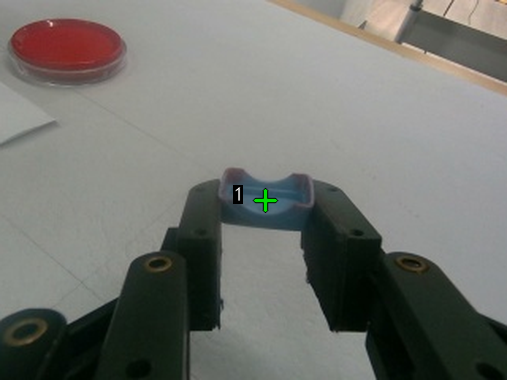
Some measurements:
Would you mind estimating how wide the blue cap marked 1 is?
Approximately 0.012 meters.

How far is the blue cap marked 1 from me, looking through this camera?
Approximately 0.084 meters.

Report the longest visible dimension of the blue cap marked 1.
Roughly 0.023 meters at its longest.

